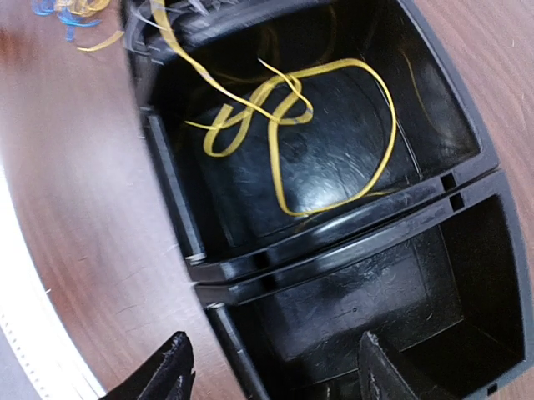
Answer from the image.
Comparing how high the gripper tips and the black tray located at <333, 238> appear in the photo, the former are lower.
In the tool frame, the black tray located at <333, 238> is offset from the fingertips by 2 centimeters right, 3 centimeters up and 3 centimeters forward.
